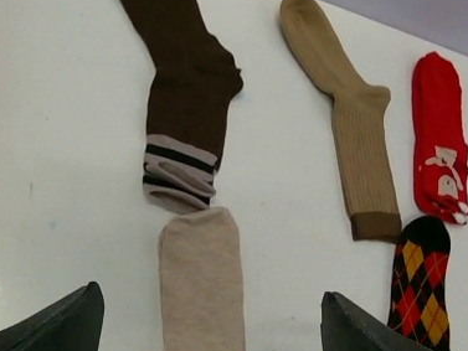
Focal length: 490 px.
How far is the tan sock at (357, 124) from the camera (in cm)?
59.2
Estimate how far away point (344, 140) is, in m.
0.57
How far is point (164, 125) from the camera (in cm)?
46.8
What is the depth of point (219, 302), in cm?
45.4
